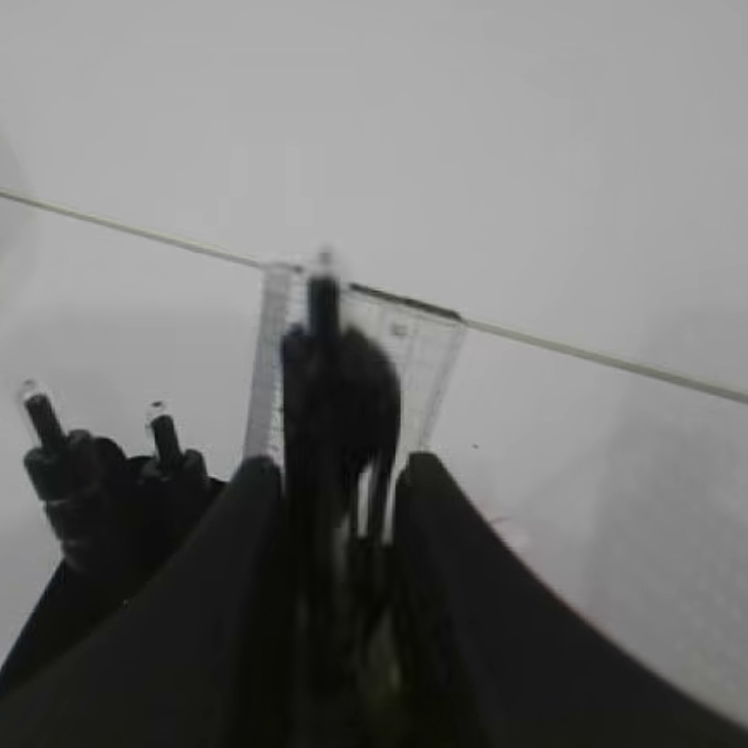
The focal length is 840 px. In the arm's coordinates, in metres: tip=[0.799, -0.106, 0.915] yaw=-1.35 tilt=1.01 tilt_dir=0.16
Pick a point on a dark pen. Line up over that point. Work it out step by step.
Dark pen: at (325, 372)
Spot straight below the gripper: (336, 479)
Offset right in the image ≈ -0.003 m
Offset up in the image ≈ 0.007 m
Image right, in the arm's axes = (cos(yaw), sin(yaw)) = (cos(-1.35), sin(-1.35)) = (0.219, -0.976)
Image up, in the arm's axes = (-sin(yaw), cos(yaw)) = (0.976, 0.219)
Move = offset right × image right + offset up × image up = -0.003 × (0.219, -0.976) + 0.007 × (0.976, 0.219) = (0.006, 0.004) m
New position = tip + move = (0.799, -0.106) + (0.006, 0.004) = (0.805, -0.102) m
Length of the move = √(0.006² + 0.004²) = 0.007 m
Already lined up (within 0.02 m)? 0.007 < 0.02, so yes
